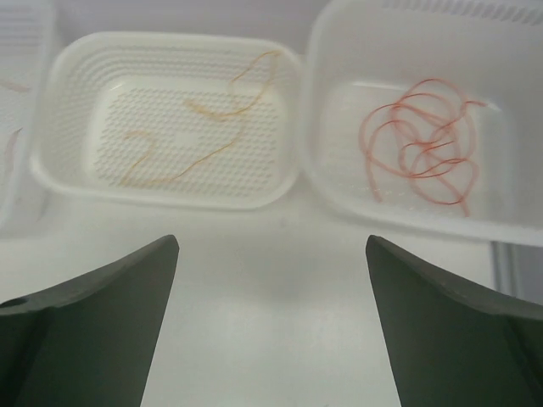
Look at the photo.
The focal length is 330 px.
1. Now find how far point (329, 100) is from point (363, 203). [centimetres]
Point (363, 203) and point (329, 100) sit about 25.3 centimeters from each other.
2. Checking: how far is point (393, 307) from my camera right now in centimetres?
Point (393, 307) has a depth from the camera of 11.7 centimeters.
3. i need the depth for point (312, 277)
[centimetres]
Point (312, 277) sits 46.0 centimeters from the camera.
